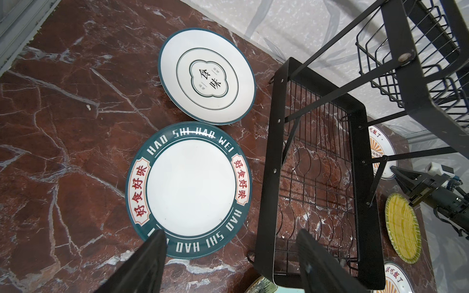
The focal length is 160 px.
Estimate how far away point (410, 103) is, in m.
0.15
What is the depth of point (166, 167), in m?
0.27
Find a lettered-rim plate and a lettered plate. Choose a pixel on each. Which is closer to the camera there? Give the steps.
Lettered-rim plate: pixel (186, 246), depth ≈ 24.2 cm
Lettered plate: pixel (189, 186), depth ≈ 27.5 cm
Comparison: 24.2 < 27.5
Answer: lettered-rim plate
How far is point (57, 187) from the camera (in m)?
0.21
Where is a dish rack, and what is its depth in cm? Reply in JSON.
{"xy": [318, 154], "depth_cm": 43.7}
